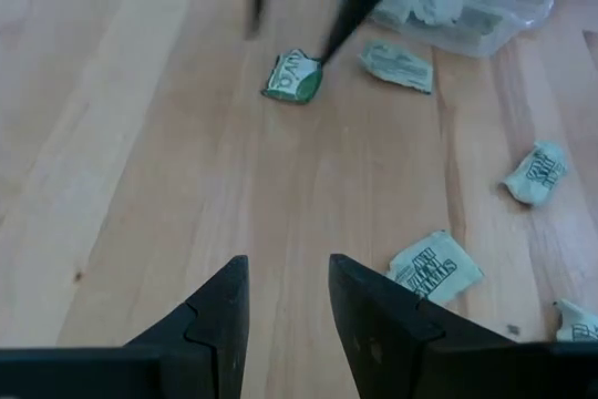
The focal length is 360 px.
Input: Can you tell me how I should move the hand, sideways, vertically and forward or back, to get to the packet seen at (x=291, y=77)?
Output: 1.4cm to the right, then 5.3cm up, then 14.7cm forward
